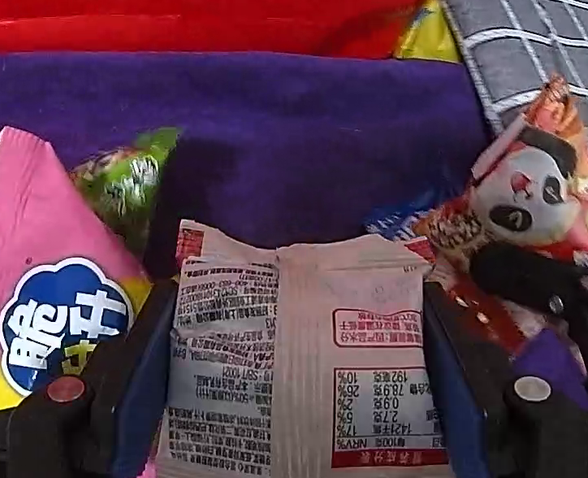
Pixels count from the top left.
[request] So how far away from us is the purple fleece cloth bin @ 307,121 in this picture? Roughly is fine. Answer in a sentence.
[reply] The camera's distance to the purple fleece cloth bin @ 307,121 comes out to 24 cm.
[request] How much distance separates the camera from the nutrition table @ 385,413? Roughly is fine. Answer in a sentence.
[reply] Along the camera's viewing axis, the nutrition table @ 385,413 is 9 cm out.
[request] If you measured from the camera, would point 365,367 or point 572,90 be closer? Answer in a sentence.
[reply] Of point 365,367 and point 572,90, the shallower in depth is point 365,367.
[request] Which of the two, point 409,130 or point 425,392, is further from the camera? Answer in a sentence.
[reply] Of point 409,130 and point 425,392, the one farther from the camera is point 409,130.
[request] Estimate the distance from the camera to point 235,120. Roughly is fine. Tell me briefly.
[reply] The z-distance from the camera to point 235,120 is 23 cm.
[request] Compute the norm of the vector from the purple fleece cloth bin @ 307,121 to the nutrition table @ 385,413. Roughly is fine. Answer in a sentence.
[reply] The distance from the purple fleece cloth bin @ 307,121 to the nutrition table @ 385,413 is 17 cm.
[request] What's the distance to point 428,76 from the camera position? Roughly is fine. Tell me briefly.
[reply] By my estimate, point 428,76 is 25 cm from the camera.
